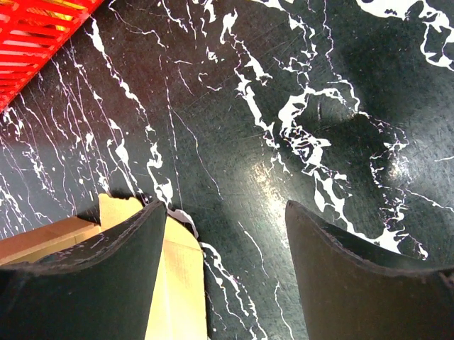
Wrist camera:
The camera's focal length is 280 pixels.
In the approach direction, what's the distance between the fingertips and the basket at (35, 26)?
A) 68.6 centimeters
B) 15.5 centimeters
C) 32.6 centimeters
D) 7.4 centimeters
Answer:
B
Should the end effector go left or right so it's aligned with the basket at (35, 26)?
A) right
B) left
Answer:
B
